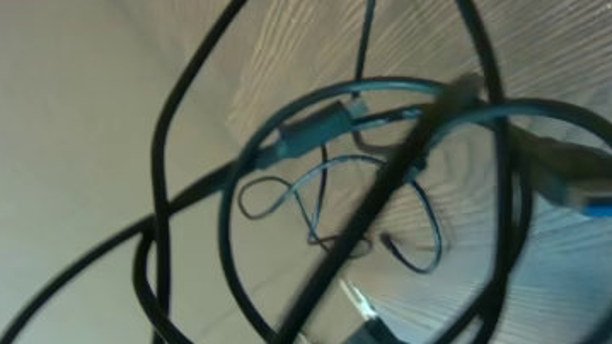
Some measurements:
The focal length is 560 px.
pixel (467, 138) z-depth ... 13.2 inches
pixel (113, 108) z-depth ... 32.6 inches
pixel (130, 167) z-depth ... 32.1 inches
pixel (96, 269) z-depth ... 30.3 inches
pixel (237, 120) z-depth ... 29.5 inches
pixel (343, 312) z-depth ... 32.5 inches
